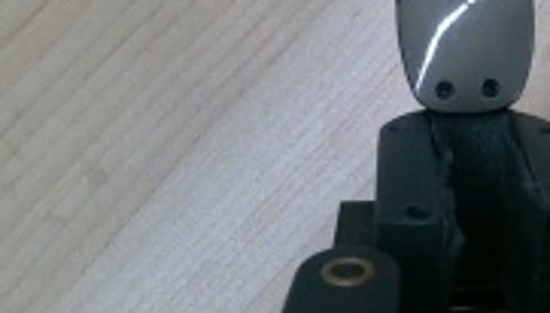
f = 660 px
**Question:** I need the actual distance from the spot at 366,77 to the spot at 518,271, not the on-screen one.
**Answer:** 10.5 cm

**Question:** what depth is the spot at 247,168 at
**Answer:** 19.0 cm

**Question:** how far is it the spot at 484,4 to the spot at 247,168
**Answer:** 10.0 cm

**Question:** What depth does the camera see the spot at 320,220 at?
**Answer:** 18.4 cm

